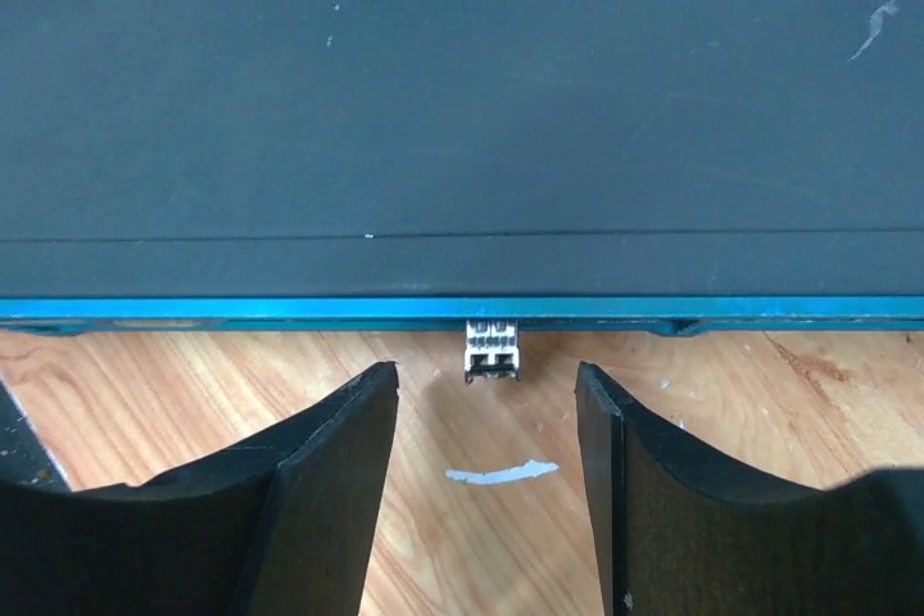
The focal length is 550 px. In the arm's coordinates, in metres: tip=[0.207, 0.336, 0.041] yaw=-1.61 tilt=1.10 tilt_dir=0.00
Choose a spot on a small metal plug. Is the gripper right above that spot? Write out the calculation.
Small metal plug: at (492, 350)
Spot straight below the gripper: (485, 377)
Offset right in the image ~ 0.003 m
Offset up in the image ~ 0.006 m
Image right, in the arm's axes = (cos(yaw), sin(yaw)) = (cos(-1.61), sin(-1.61)) = (-0.039, -0.999)
Image up, in the arm's axes = (-sin(yaw), cos(yaw)) = (0.999, -0.039)
Move = offset right * image right + offset up * image up = 0.003 * (-0.039, -0.999) + 0.006 * (0.999, -0.039) = (0.006, -0.003) m
Goal = tip + move = (0.207, 0.336) + (0.006, -0.003) = (0.213, 0.333) m
Distance to move = sqrt(0.006**2 + (-0.003)**2) = 0.007 m
Lined up (within 0.02 m)? 0.007 < 0.02, so yes
